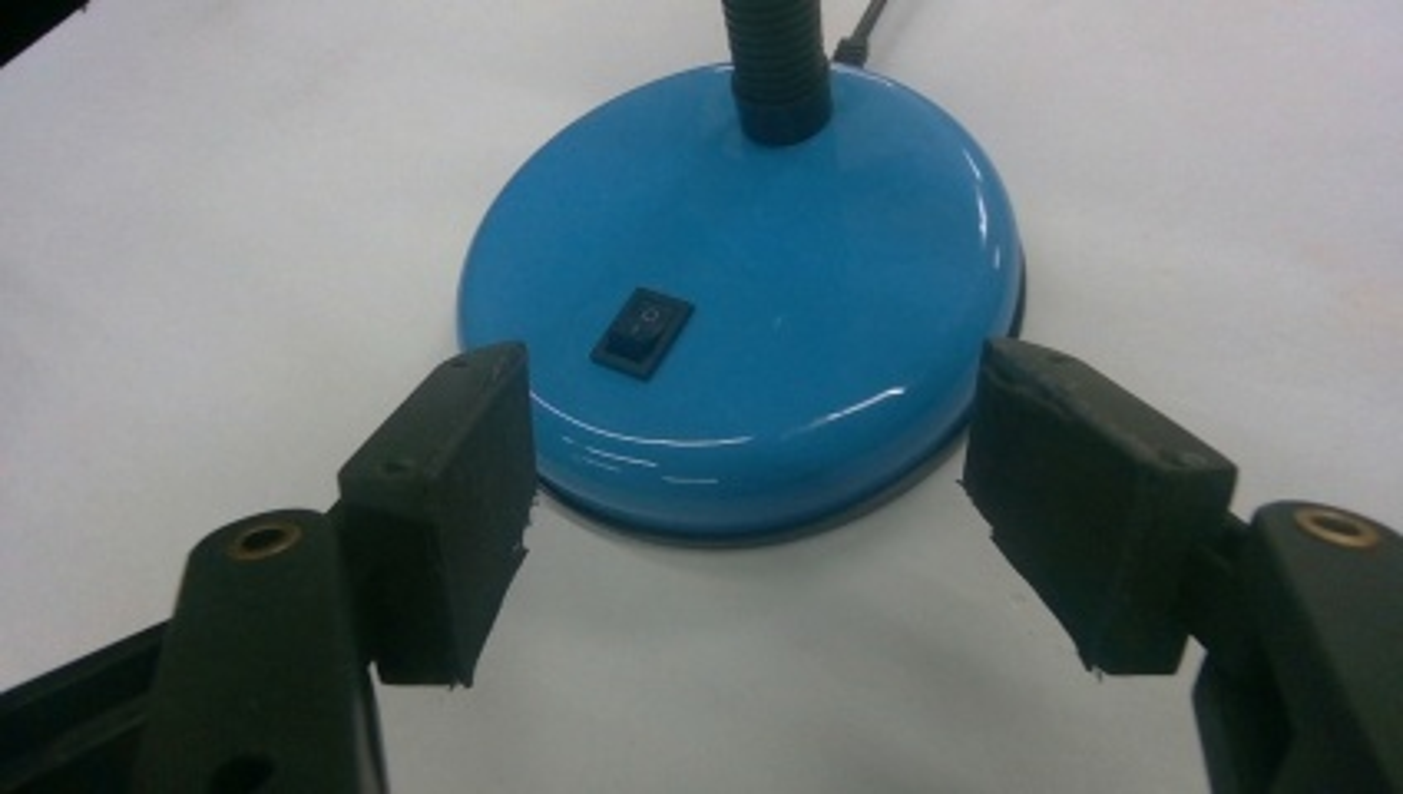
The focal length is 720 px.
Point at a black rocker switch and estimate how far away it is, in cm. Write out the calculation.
Pixel: (650, 322)
Endpoints: (618, 368), (666, 296)
Size in the image = √((666 − 618)² + (368 − 296)²) = 87 px
Real size ≈ 2.0 cm
Depth = focal length × real size ÷ size in the image = 720 × 2.0 ÷ 87 = 16.6 cm
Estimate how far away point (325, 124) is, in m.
0.275
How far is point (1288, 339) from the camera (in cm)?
15.7
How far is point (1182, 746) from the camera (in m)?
0.123
